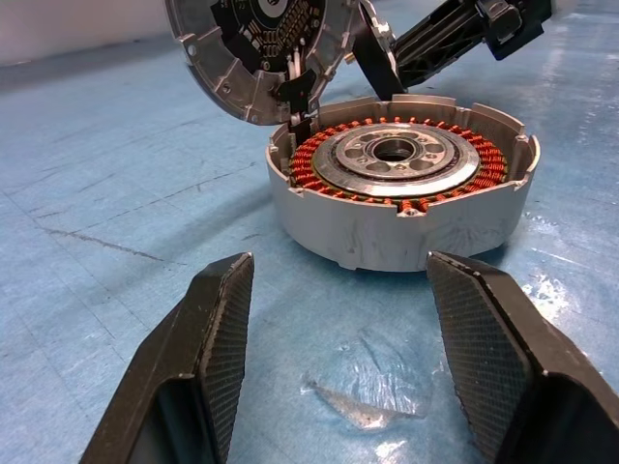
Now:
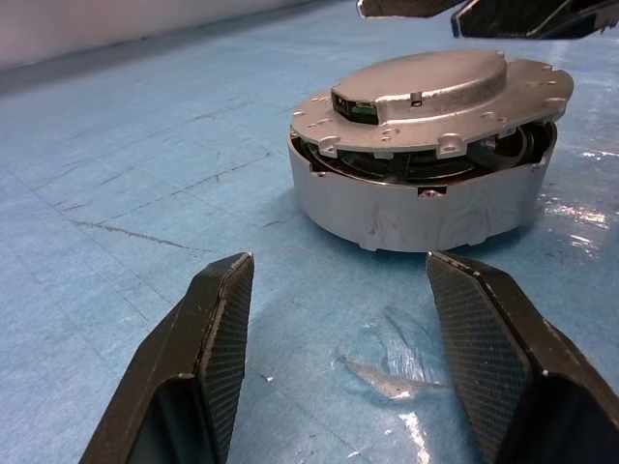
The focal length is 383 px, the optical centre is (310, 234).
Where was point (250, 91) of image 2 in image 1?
hidden
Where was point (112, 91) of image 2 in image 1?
[100, 94]
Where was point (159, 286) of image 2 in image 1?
[129, 301]
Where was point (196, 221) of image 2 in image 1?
[173, 232]
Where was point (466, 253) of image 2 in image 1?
hidden
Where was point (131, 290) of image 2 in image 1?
[99, 304]
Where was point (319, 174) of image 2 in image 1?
[297, 190]
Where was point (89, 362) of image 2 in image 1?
[48, 382]
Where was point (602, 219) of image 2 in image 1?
[585, 240]
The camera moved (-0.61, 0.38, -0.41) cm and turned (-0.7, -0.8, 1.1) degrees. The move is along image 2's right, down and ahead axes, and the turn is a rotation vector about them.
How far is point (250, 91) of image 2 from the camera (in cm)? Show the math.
Same point in image 1: hidden, so can't triangulate
Depth by eye: about 30.9 cm
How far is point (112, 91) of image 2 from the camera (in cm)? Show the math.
Same point in image 1: (100, 94)
Lens distortion: small
Without the rotation = (100, 94) rotated by (0.7, 0.8, -1.1) degrees = (103, 94)
Shift in x = 103 - 112 = -9 px, too small to triangulate
Depth by eye: about 35.3 cm
